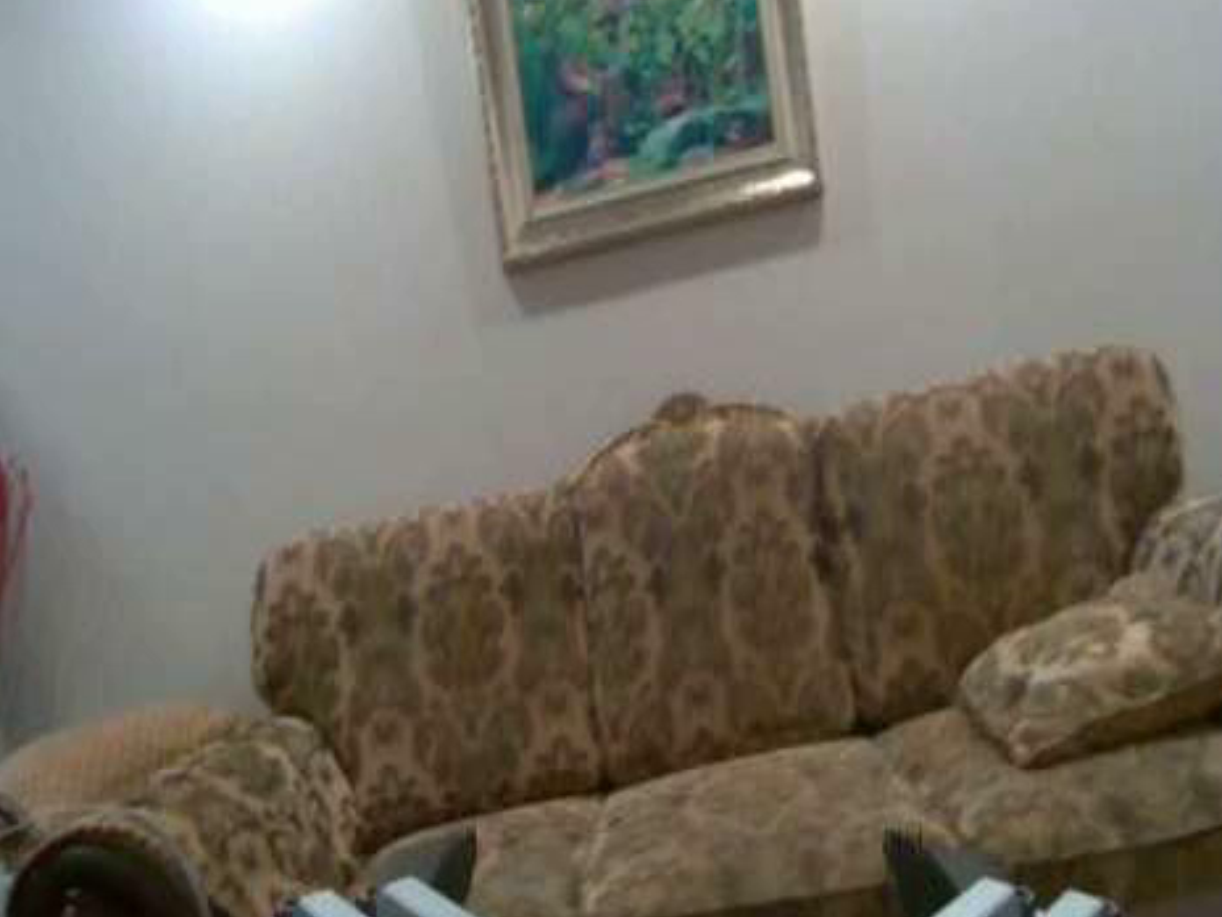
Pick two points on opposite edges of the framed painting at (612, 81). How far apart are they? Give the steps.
Real span: about 78.1 cm
Edge pixels: (484, 97), (803, 59)
Apparent span = sqrt((803 - 484)^2 + (97 - 59)^2) = 321 px
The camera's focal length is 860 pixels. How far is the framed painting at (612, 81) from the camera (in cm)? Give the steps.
Depth = focal length * real span / apparent span = 860 * 78.1 / 321 = 209.2 cm
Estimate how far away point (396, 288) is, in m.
2.137
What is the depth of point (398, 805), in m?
1.792
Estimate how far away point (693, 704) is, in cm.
178.7
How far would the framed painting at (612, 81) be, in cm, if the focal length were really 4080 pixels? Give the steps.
Depth = focal length * real span / apparent span = 4080 * 78.1 / 321 = 992.7 cm
